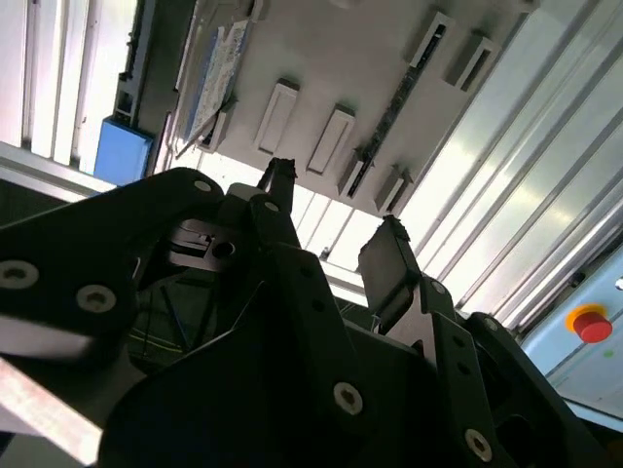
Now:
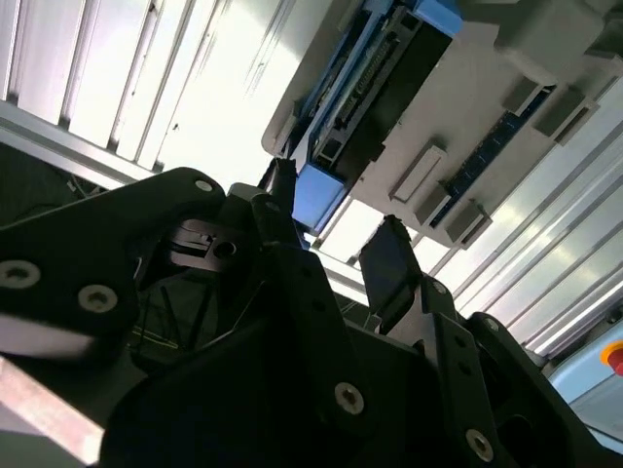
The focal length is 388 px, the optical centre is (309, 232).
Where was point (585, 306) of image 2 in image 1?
[547, 271]
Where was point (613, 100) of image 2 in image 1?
[528, 42]
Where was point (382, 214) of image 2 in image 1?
[306, 189]
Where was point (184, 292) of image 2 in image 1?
[191, 297]
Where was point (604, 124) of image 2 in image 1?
[523, 69]
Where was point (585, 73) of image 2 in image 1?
[486, 14]
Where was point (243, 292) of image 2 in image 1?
on the gripper
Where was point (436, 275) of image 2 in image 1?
hidden
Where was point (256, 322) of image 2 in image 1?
on the gripper
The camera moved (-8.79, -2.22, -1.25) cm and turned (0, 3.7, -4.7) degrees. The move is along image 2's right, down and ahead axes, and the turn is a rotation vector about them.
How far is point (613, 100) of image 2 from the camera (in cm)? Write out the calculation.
Match in image 1: (528, 42)
Lens distortion: small
With the camera's turn undone = (528, 42) rotated by (0, -3.7, 4.7) degrees = (510, 65)
Disparity in x = 510 - 613 = -103 px
Pixels from centre = 510 - 309 = 201 px
Depth = (focal length * move right - pixels from centre * move ahead) / disparity = (388 * (-8.79) - 201 * (-1.25)) / (-103) = (-3410.52 - (-251.25)) / (-103) = -3159.27 / (-103) = 30.7 cm
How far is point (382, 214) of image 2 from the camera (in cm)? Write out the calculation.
Match in image 1: (306, 189)
Lens distortion: small
With the camera's turn undone = (306, 189) rotated by (0, -3.7, 4.7) degrees = (284, 188)
Disparity in x = 284 - 382 = -98 px
Pixels from centre = 284 - 309 = -25 px
Depth = (focal length * move right - pixels from centre * move ahead) / disparity = (388 * (-8.79) - (-25) * (-1.25)) / (-98) = (-3410.52 - 31.25) / (-98) = -3441.77 / (-98) = 35.1 cm
